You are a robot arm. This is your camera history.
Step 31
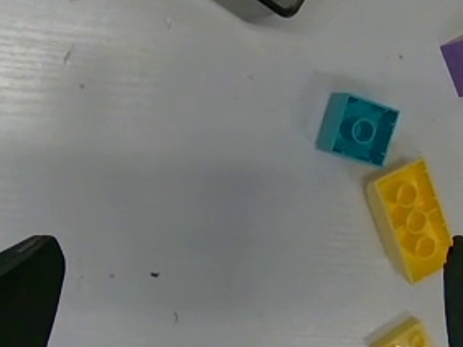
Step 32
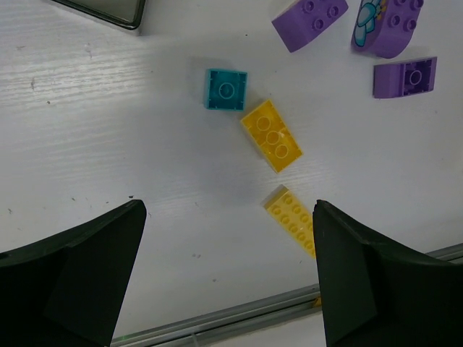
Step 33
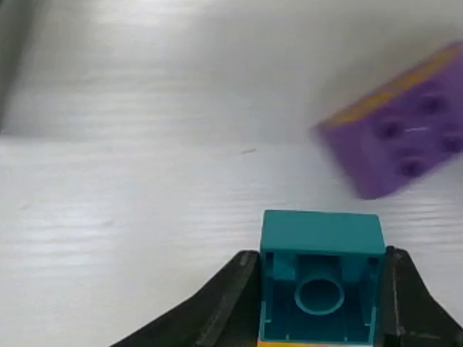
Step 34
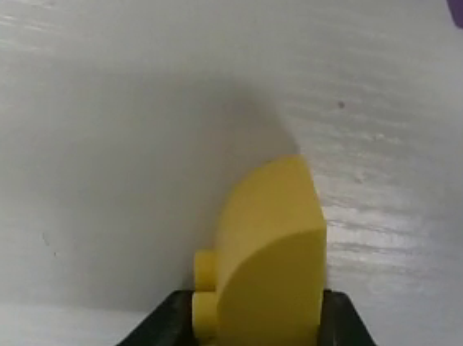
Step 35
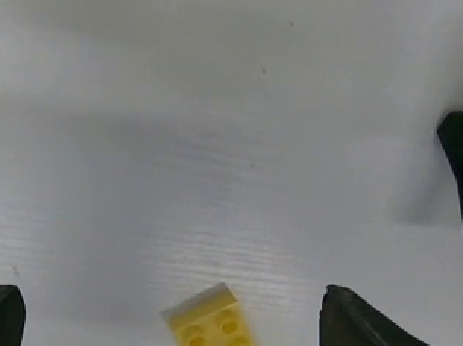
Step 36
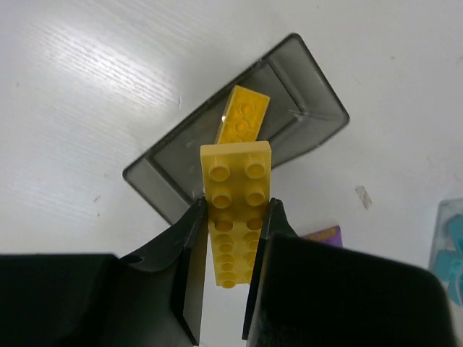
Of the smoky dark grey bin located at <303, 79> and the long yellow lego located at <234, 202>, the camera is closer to the long yellow lego.
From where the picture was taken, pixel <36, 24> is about 8.8 inches away.
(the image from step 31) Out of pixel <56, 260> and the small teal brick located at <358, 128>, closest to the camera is pixel <56, 260>.
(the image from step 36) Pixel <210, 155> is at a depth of 5.0 inches.
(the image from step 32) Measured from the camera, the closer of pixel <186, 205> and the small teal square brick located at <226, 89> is the small teal square brick located at <226, 89>.
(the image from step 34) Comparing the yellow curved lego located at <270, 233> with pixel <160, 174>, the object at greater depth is pixel <160, 174>.
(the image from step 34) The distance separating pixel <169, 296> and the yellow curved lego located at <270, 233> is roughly 1.4 inches.
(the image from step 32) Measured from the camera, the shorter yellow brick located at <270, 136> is 10.0 inches away.
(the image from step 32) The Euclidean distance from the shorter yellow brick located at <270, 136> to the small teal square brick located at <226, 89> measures 2.2 inches.
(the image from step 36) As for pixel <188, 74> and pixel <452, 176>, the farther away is pixel <452, 176>.
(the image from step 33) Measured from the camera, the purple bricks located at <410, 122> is 7.2 inches away.
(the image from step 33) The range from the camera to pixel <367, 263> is 5.5 inches.
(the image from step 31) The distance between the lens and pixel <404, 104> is 14.0 inches.
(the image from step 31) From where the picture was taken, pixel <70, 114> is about 12.4 inches away.
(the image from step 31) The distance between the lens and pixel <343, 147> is 13.2 inches.
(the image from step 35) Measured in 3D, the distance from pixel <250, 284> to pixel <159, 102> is 3.6 inches.
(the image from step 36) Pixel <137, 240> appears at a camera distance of 11.2 inches.
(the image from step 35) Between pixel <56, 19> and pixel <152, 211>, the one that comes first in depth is pixel <56, 19>.
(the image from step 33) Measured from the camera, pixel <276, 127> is 8.1 inches away.
